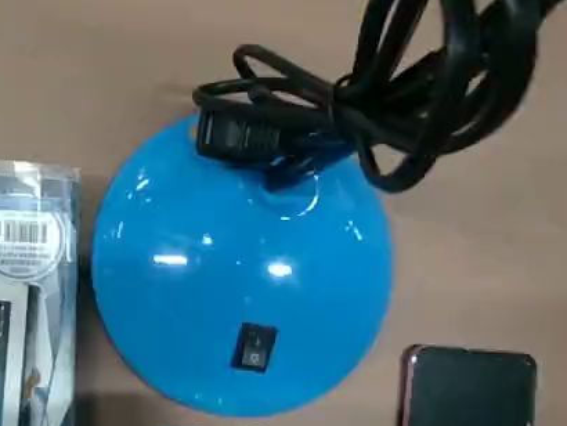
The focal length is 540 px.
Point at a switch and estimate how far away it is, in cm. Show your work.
Location: (256, 339)
Opposite edges: (249, 369), (260, 325)
Size in the image = √((260 − 249)² + (369 − 325)²) = 45 px
Physical size ≈ 1.8 cm
Depth = focal length × physical size ÷ size in the image = 540 × 1.8 ÷ 45 = 21.6 cm
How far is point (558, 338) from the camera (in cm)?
28.8
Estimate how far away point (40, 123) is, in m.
0.227
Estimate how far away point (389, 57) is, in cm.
12.2
